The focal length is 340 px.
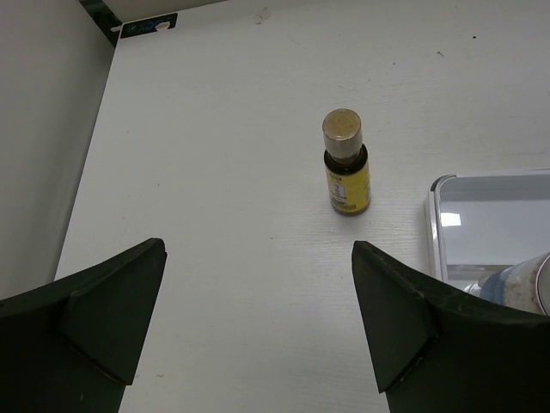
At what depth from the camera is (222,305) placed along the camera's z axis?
380 mm

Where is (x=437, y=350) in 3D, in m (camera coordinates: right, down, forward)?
(0.037, 0.031, 0.073)

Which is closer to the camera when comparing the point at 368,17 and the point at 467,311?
the point at 467,311

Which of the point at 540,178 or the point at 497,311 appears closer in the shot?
the point at 497,311

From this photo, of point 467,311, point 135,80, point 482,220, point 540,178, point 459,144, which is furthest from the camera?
point 135,80

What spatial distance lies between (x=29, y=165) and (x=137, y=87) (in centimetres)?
19.6

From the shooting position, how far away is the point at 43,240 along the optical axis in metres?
0.492

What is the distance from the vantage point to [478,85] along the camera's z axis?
387mm

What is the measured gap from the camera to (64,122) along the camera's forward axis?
52.9cm

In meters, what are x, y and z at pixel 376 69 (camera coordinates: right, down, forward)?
(0.139, -0.180, 0.431)

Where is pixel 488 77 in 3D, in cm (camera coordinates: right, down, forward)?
(25.6, -15.4, 38.8)

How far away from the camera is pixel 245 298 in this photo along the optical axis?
0.376 meters

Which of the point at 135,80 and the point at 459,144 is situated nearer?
the point at 459,144

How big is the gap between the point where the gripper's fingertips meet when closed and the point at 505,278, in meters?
0.202

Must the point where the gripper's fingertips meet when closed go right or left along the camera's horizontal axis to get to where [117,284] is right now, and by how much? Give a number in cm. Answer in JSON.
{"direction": "left", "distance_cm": 4.3}

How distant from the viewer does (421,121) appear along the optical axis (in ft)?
1.283

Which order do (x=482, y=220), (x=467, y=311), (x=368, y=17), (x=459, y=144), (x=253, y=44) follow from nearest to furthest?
(x=467, y=311) → (x=482, y=220) → (x=459, y=144) → (x=368, y=17) → (x=253, y=44)

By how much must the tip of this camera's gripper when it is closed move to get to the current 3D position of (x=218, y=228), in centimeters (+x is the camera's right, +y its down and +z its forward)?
(-5.5, 0.6, 26.4)

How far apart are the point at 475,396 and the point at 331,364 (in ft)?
0.963

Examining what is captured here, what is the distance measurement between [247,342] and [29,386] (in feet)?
1.014

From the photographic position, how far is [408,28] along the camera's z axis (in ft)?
1.437

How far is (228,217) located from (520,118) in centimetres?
34.5

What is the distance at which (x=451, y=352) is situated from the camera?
67 mm

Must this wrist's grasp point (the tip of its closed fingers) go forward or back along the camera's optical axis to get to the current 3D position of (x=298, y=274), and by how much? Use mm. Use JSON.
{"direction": "forward", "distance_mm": 220}

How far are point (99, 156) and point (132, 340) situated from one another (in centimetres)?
45.9

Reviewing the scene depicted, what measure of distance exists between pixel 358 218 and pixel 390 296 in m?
0.279

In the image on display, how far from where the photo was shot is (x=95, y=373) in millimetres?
94
